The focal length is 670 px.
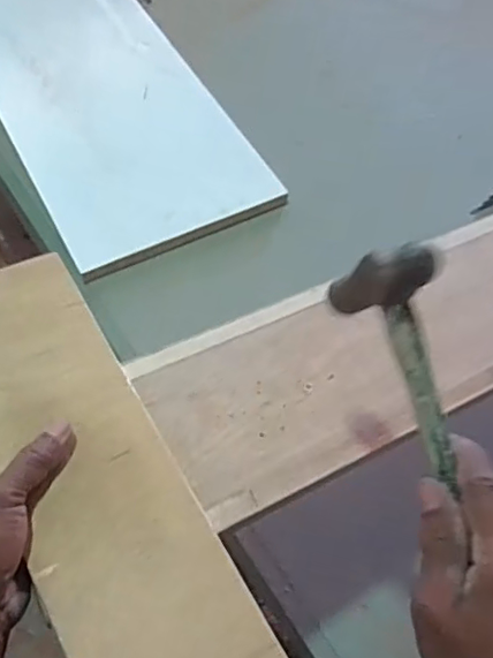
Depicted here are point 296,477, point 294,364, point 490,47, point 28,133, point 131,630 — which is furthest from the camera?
point 490,47

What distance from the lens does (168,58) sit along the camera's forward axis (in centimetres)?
106.4

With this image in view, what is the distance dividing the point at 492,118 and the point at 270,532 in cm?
69.4

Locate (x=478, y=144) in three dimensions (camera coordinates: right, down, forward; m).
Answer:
(0.319, -0.256, 0.997)

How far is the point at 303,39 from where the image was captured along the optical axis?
3.621 ft

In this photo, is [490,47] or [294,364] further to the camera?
[490,47]

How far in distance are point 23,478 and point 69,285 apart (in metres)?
0.17

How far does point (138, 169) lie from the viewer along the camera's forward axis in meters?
0.91

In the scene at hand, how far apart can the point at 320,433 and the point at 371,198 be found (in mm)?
484

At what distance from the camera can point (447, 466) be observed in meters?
0.39

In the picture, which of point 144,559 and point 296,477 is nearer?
point 144,559

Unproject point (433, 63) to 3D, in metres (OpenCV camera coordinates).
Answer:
(0.277, -0.398, 1.074)

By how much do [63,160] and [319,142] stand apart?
363 millimetres

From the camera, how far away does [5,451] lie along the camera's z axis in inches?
17.19

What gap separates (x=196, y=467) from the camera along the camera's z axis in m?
0.48

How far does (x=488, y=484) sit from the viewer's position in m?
0.38

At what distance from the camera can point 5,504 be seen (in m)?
0.39

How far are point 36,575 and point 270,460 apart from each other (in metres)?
0.19

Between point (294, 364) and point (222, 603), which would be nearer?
point (222, 603)

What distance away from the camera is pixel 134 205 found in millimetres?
869

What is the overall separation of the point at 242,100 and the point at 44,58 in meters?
0.33

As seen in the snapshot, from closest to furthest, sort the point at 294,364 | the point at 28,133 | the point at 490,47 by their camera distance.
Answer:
the point at 294,364 < the point at 28,133 < the point at 490,47

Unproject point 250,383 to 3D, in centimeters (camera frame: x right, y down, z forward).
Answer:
(0.2, 4.3, 53.2)
